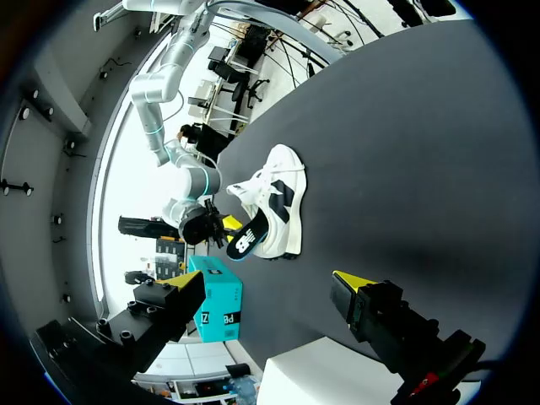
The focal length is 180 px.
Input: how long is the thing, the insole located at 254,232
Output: 11.6 cm or so.
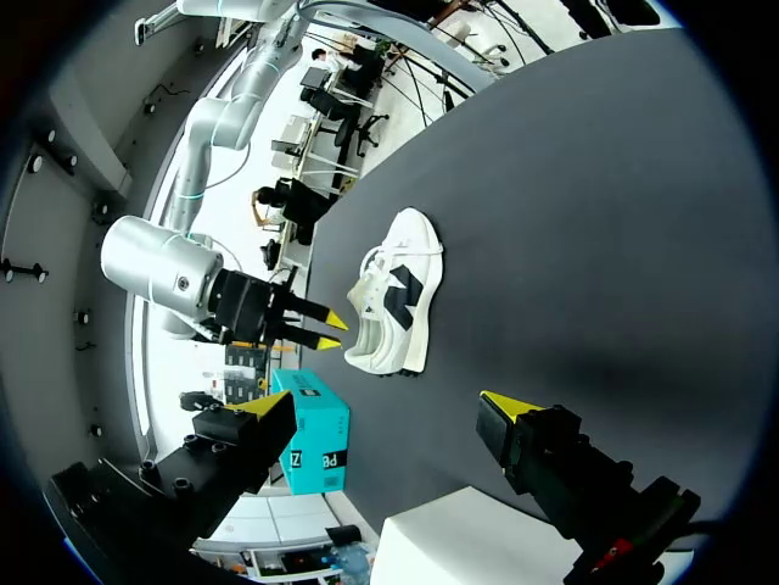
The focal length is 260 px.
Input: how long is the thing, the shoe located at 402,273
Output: 27.9 cm or so.
